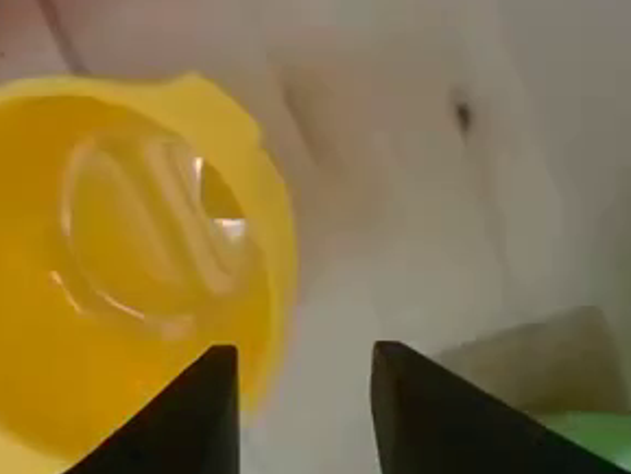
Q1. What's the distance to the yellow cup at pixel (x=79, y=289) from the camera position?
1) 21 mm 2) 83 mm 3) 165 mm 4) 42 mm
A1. 3) 165 mm

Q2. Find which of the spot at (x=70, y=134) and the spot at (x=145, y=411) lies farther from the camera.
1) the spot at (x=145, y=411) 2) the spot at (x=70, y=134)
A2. 2) the spot at (x=70, y=134)

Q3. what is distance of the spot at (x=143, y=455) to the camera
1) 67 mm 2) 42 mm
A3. 1) 67 mm

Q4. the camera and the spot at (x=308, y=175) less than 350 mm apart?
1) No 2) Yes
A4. 2) Yes

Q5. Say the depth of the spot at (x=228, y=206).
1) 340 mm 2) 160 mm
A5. 2) 160 mm

